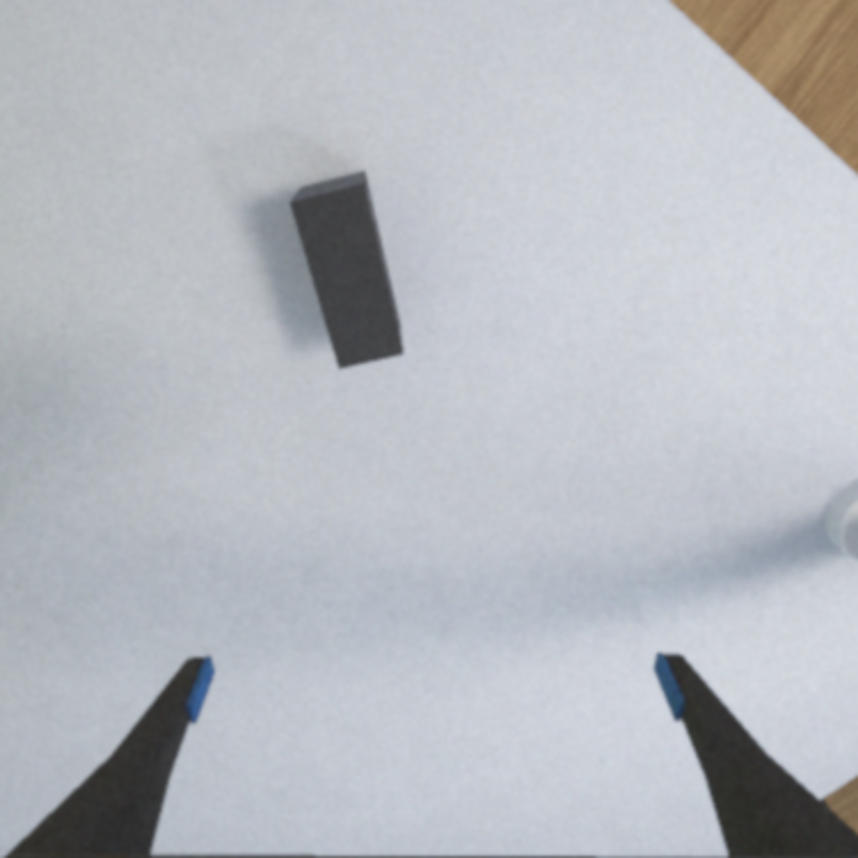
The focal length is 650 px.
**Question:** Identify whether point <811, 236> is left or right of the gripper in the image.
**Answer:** Right!

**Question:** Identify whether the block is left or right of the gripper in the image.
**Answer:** Left!

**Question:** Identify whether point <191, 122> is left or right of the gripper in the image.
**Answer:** Left!

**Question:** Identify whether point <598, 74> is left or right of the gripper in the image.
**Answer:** Right!

